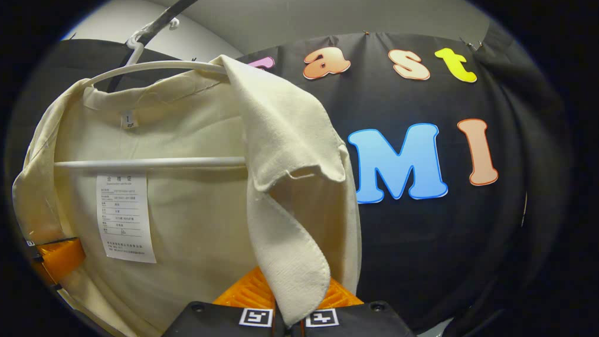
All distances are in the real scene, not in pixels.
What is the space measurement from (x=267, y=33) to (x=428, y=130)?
7.513ft

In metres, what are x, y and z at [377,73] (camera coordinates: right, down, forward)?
(0.345, -0.468, 0.676)

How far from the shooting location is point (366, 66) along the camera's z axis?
69.8cm

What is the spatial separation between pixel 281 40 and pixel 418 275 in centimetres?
279.3

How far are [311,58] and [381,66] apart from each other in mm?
349

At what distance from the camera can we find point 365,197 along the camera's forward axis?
620 millimetres

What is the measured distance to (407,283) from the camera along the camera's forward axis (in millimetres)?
506

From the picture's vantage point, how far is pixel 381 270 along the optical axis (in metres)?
0.550

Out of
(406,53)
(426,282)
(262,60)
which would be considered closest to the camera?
(426,282)

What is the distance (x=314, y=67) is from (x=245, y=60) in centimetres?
48.3

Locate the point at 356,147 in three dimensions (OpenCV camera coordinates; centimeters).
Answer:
(20.6, -8.8, 66.1)

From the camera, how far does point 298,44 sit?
853mm

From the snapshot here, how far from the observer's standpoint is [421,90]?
0.601m

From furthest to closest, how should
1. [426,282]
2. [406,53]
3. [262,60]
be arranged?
1. [262,60]
2. [406,53]
3. [426,282]

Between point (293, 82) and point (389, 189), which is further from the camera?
point (293, 82)

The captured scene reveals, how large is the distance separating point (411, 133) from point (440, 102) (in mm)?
232

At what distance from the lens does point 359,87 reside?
695 mm

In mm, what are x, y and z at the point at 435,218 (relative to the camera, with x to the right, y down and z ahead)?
(485, 190, 524)

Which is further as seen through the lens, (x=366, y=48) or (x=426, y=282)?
(x=366, y=48)

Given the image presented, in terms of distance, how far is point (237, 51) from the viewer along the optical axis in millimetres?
2049

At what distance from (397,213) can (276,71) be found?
3.008ft

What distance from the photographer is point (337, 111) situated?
0.709 metres

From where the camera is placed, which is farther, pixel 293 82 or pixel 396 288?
pixel 293 82
